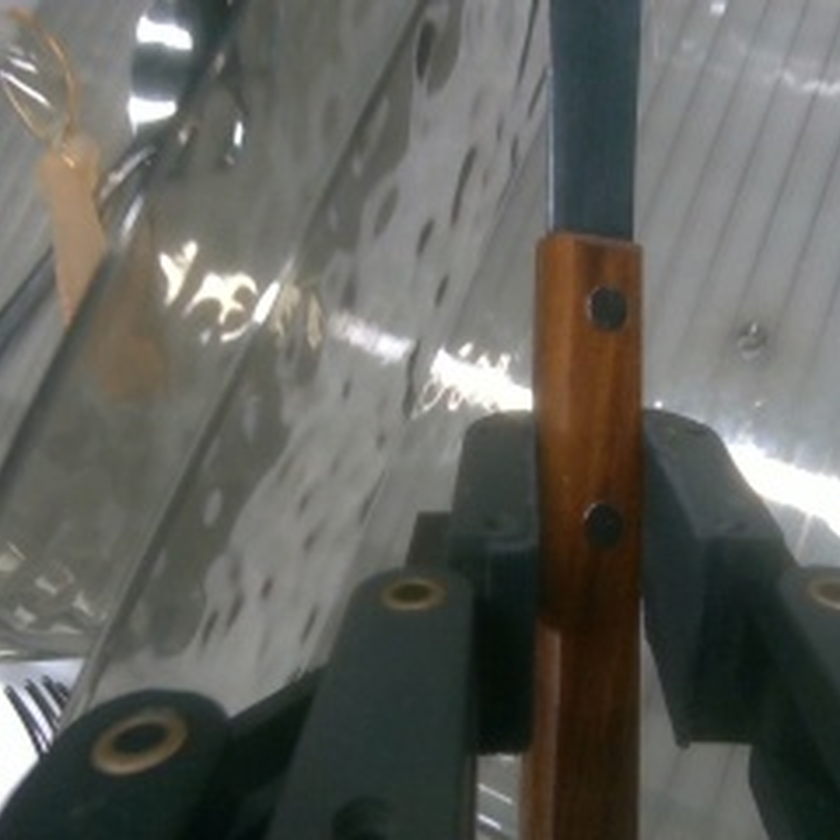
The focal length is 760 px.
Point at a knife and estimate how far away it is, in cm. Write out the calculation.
Position in the image: (586, 421)
Endpoints: (535, 419), (643, 421)
Size in pixels = sqrt((643 - 535)^2 + (421 - 419)^2) = 108 px
True size: about 1.2 cm
Distance = focal length * true size / size in pixels = 760 * 1.2 / 108 = 8.4 cm
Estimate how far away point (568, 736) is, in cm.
8.2
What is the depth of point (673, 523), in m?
0.075
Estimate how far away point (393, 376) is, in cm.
18.0
